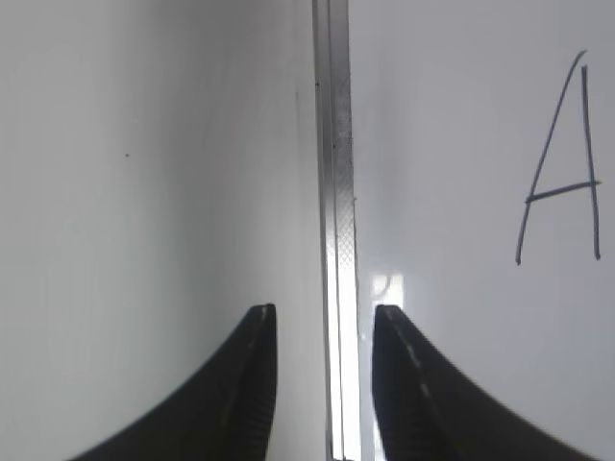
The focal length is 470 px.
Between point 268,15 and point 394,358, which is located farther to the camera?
point 268,15

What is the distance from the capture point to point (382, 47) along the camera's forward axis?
0.273 m

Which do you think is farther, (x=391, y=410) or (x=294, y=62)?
(x=294, y=62)

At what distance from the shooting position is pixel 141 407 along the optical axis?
29.5 centimetres

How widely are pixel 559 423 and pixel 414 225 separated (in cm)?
14.9

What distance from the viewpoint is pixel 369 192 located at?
279 mm

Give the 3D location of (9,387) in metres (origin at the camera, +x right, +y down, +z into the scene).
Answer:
(-0.185, 0.107, 0.295)

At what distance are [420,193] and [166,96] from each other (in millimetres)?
160

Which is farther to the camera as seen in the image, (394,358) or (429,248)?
(429,248)

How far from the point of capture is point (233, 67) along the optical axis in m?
0.277

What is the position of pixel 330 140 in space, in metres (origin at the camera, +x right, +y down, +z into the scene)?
(0.013, -0.044, 0.278)

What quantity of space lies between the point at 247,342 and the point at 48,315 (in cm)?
24.7

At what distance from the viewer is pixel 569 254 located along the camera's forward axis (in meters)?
0.279

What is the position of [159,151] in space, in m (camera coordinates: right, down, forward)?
(-0.088, -0.038, 0.282)

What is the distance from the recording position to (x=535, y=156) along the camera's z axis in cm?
27.6

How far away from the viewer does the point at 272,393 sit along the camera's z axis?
0.354 feet

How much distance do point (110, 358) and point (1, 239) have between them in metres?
0.098

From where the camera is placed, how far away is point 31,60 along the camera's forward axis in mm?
280

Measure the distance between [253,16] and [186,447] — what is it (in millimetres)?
257

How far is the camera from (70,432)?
0.297m

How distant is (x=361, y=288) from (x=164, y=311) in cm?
12.1
